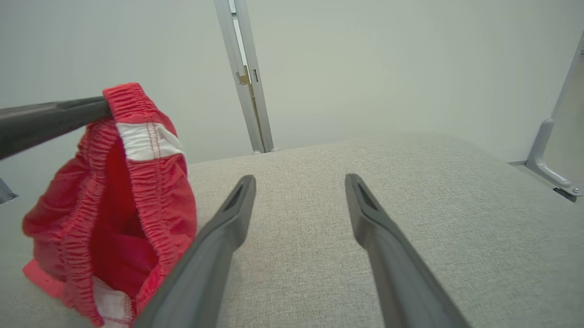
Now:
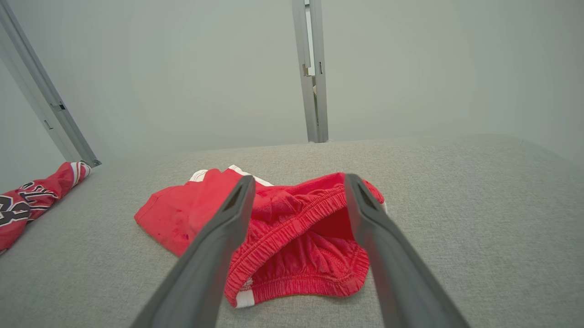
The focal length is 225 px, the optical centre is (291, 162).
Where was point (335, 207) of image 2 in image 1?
hidden
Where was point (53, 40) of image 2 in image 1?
out of view
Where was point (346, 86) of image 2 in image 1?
[283, 93]
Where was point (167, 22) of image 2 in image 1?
[78, 33]
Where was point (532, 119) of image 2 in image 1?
[456, 113]
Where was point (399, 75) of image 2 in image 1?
[333, 80]
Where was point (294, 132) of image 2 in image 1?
[238, 143]
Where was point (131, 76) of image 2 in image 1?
[42, 95]
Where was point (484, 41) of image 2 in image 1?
[407, 44]
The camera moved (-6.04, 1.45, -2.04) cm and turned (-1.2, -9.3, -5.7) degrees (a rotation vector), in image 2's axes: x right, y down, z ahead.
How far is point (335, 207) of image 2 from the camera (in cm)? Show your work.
Match in image 1: hidden, so can't triangulate
Estimated depth ~ 20.9 cm
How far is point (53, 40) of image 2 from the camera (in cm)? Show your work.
Match in image 1: out of view, so can't triangulate
Estimated depth ~ 75.7 cm
